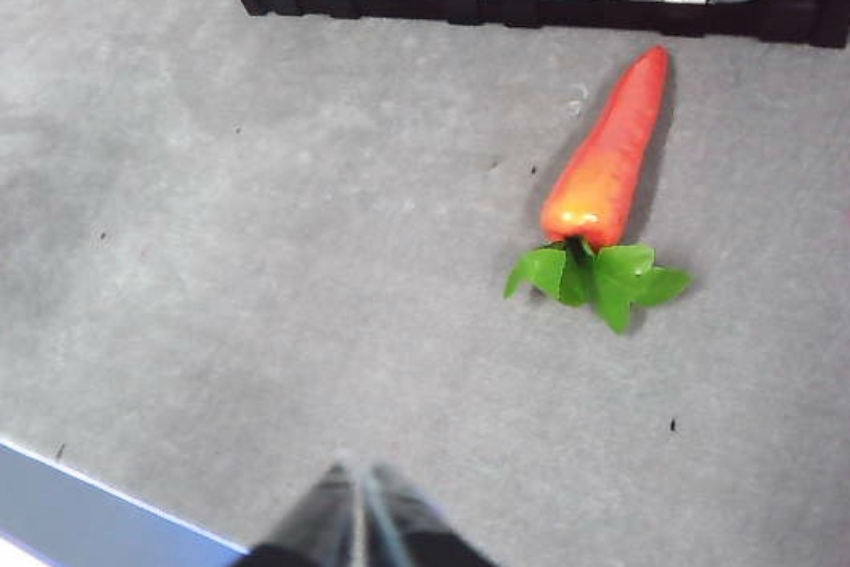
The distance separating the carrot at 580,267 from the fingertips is 256 mm.
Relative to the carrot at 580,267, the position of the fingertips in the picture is lower.
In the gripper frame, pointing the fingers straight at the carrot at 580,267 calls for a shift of 110 mm right and 25 mm down.
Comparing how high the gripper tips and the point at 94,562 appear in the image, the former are higher.
